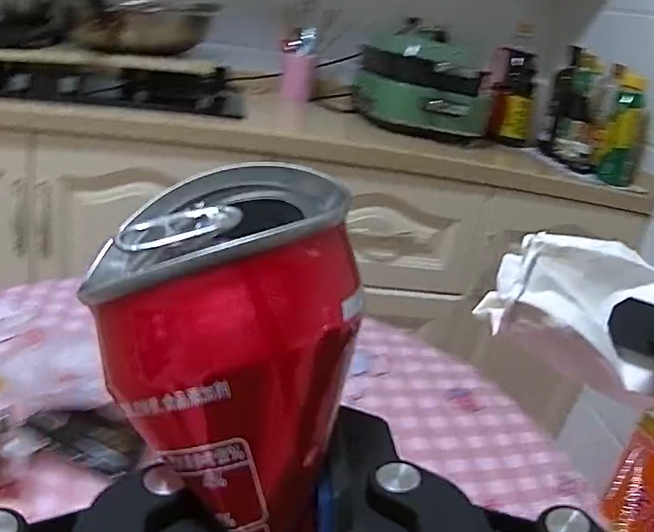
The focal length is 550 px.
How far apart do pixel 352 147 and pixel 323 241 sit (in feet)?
2.76

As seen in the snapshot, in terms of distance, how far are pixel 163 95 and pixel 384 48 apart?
450mm

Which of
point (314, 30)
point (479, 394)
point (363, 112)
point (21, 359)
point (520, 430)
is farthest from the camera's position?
point (314, 30)

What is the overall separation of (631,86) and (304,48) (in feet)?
2.45

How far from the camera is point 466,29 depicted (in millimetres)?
1367

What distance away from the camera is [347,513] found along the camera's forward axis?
7.8 centimetres

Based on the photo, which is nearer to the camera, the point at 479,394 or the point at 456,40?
the point at 479,394

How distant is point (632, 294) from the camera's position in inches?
7.57

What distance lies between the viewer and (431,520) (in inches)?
2.82

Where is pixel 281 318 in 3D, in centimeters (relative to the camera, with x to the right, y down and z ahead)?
(-0.6, 0.7, 7.1)

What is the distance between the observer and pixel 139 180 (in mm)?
864

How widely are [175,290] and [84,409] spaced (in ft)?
0.95

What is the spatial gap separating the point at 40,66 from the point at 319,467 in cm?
103.1

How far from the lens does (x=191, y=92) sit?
1082 mm

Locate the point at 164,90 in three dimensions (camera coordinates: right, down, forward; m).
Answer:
(-0.335, -0.364, 1.068)

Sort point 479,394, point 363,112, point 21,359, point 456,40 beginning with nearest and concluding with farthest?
1. point 21,359
2. point 479,394
3. point 363,112
4. point 456,40

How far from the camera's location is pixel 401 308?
1.04m

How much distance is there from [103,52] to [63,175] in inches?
10.83

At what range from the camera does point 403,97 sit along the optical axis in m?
1.01

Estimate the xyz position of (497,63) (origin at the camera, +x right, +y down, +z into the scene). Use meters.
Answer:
(0.412, -0.470, 1.198)

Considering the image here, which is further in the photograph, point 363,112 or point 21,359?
point 363,112

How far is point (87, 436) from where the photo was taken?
11.93 inches
